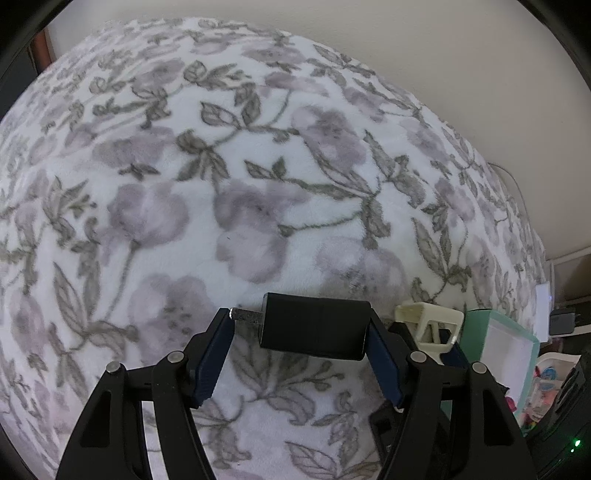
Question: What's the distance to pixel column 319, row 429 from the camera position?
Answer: 12.2cm

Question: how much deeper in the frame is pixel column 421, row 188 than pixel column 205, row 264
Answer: 5.4cm

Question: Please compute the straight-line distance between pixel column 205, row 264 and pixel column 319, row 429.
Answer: 13.5cm

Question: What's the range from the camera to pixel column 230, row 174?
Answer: 14.6cm

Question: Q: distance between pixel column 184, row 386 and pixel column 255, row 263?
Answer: 8.6cm

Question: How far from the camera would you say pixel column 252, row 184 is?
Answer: 14.4cm

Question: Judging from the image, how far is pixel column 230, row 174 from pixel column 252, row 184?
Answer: 1.8cm

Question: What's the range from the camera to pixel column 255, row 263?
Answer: 13.9cm

